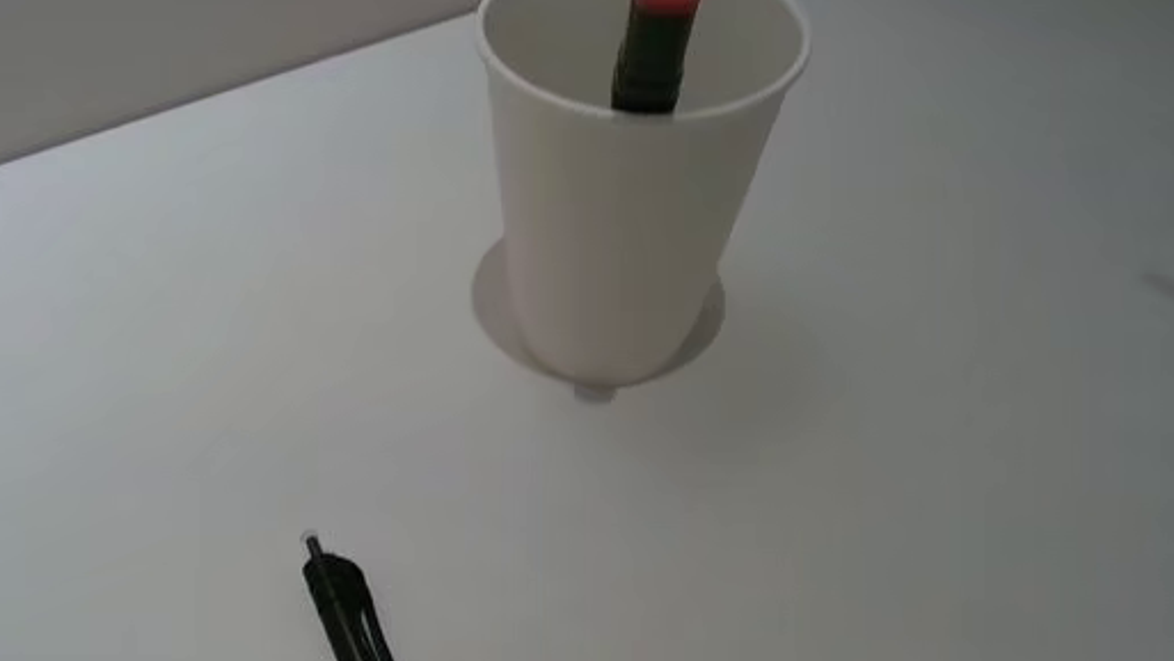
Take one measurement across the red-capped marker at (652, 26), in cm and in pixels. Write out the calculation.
True size: about 1.2 cm
Endpoints: (629, 21), (687, 34)
Size in the image = sqrt((687 - 629)^2 + (34 - 21)^2) = 59 px
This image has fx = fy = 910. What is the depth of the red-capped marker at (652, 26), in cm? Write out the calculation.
Depth = focal length * true size / size in the image = 910 * 1.2 / 59 = 18.5 cm
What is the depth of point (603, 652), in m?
0.25
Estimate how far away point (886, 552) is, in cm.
27.7
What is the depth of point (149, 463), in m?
0.28
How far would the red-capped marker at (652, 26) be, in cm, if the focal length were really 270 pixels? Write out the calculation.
Depth = focal length * true size / size in the image = 270 * 1.2 / 59 = 5.5 cm
